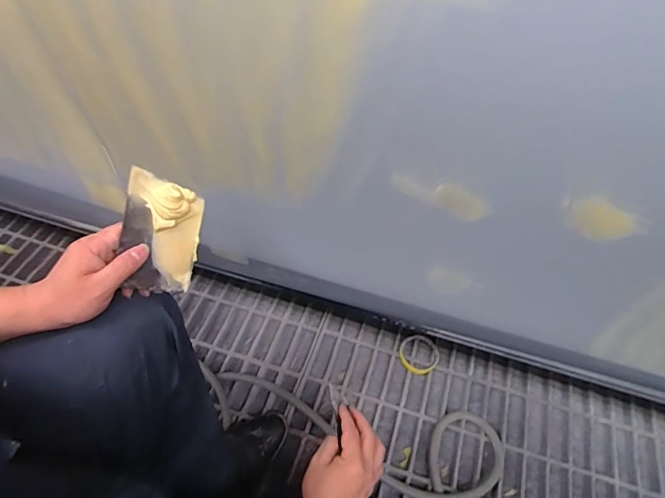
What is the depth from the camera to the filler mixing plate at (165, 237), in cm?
44.8
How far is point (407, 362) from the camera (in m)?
0.94
